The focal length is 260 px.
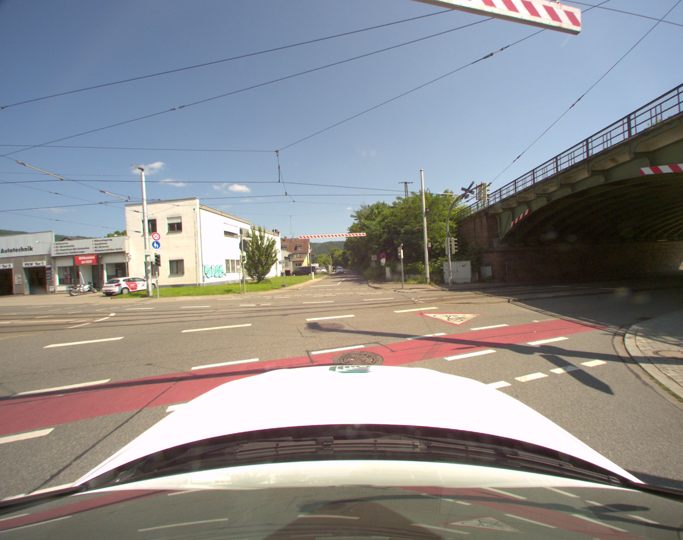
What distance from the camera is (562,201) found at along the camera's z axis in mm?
15843

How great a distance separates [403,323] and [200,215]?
26.0m

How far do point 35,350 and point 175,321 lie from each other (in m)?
3.10

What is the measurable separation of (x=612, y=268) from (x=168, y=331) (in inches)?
1284

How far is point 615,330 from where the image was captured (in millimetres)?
5681

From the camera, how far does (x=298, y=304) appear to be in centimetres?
1129

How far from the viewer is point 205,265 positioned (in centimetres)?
2621

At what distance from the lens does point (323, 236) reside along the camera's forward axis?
20.7 m

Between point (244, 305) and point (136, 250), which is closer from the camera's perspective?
point (244, 305)

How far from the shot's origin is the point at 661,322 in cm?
585

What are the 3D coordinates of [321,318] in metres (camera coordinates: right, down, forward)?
(-0.77, 1.50, 7.77)

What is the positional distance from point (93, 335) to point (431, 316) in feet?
30.4

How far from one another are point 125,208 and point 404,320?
31867 mm

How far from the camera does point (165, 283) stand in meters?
25.6

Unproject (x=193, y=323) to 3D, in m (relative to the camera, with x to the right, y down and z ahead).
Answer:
(-4.70, 1.66, 7.86)

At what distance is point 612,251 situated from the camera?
74.5 feet

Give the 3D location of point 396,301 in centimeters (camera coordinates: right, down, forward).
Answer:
(214, 139, 1096)

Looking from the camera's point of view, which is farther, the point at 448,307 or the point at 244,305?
the point at 244,305

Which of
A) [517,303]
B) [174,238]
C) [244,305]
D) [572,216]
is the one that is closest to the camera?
[517,303]

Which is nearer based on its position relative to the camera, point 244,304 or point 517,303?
point 517,303

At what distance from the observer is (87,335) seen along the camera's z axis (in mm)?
6779

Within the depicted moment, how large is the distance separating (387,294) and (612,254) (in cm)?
2249

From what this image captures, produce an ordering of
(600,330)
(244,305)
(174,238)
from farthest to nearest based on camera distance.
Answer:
(174,238), (244,305), (600,330)
